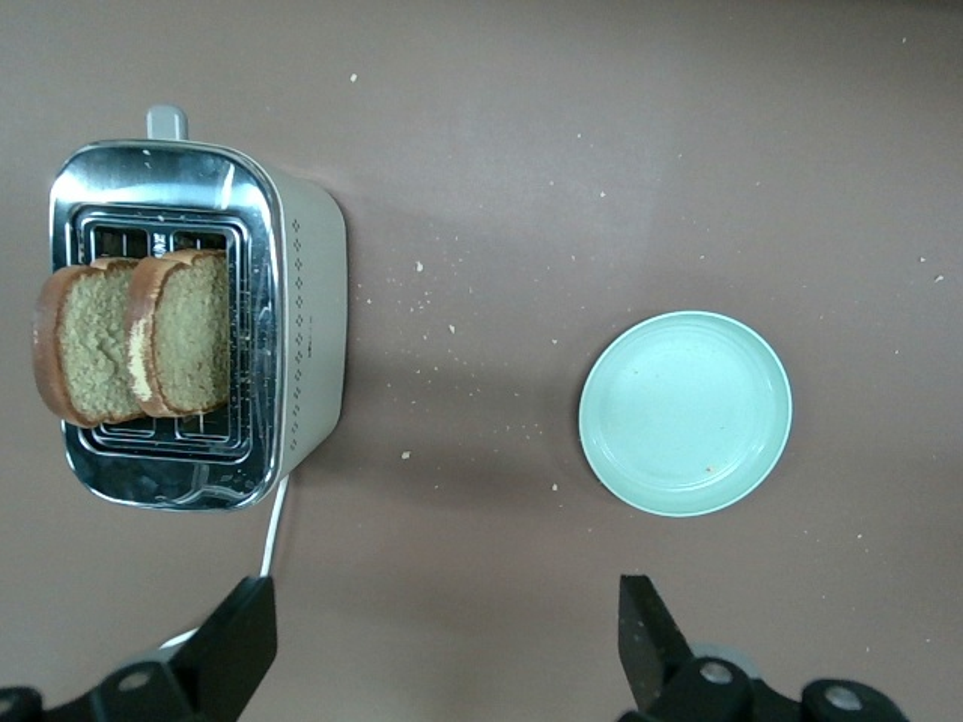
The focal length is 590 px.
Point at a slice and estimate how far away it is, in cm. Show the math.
Position in the image: (178, 322)
Edge pixels: (178, 251), (178, 415)
Size in the image = 415 - 251 = 164 px
True size ~ 10.2 cm
Depth = focal length * true size / size in the image = 590 * 10.2 / 164 = 36.7 cm
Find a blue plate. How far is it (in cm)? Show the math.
Position in the image: (686, 399)
Edge pixels: (580, 414), (790, 414)
Size in the image = 790 - 580 = 210 px
True size ~ 19.9 cm
Depth = focal length * true size / size in the image = 590 * 19.9 / 210 = 55.9 cm
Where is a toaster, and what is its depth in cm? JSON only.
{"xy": [136, 199], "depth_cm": 36.6}
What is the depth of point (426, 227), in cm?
54.4
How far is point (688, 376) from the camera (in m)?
0.56
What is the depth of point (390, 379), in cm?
57.0
